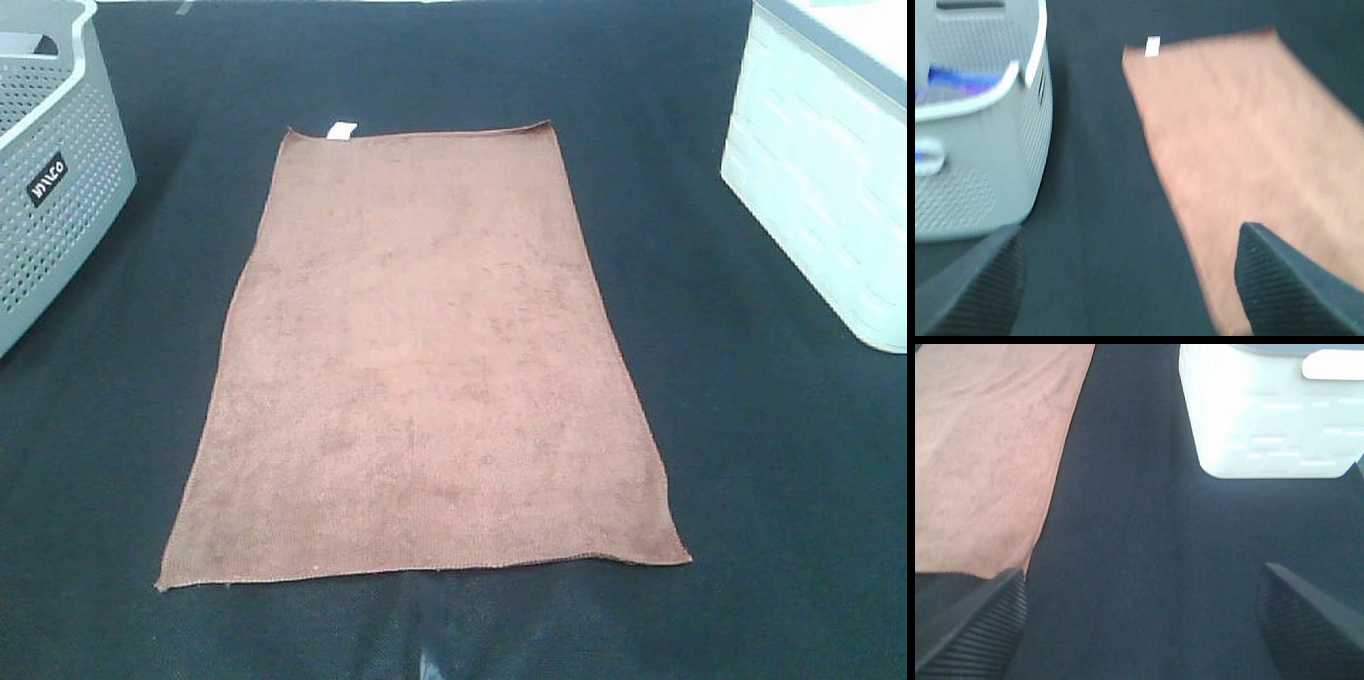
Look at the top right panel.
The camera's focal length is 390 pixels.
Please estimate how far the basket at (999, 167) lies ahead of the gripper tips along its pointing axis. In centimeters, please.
~24.9cm
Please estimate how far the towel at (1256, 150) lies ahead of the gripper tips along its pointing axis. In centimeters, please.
~39.2cm
